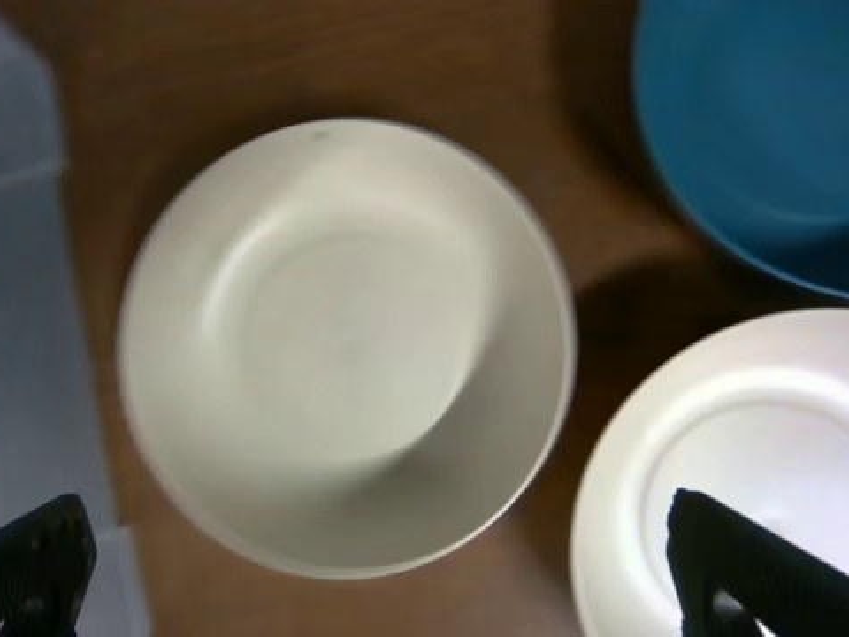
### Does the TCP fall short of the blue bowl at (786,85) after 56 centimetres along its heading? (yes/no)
no

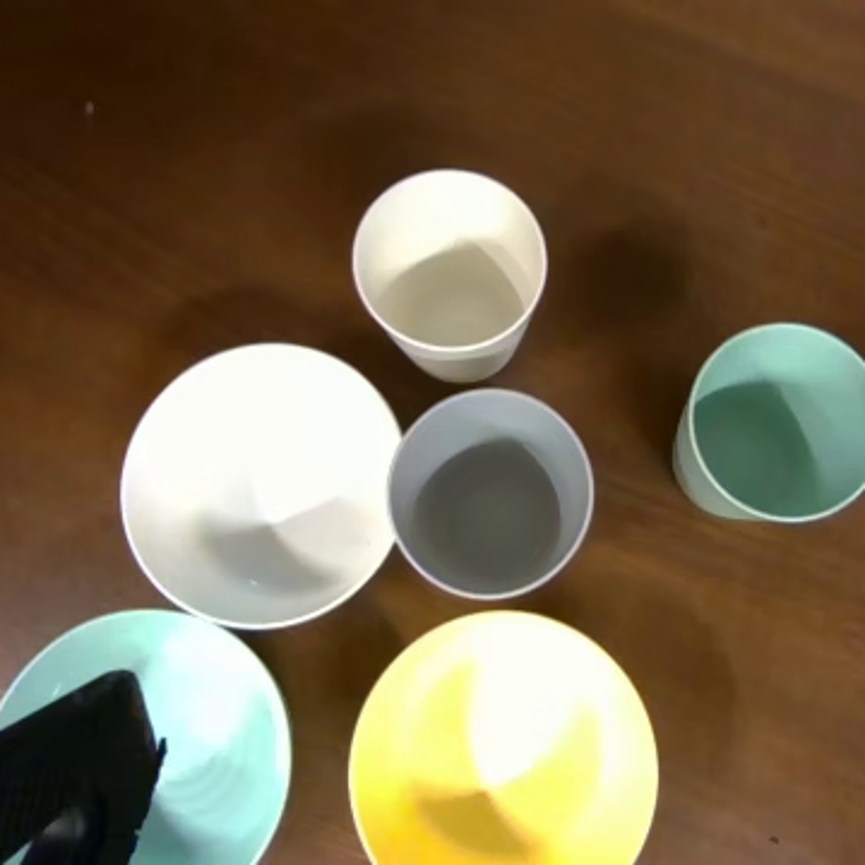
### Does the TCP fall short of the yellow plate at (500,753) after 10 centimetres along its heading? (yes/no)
yes

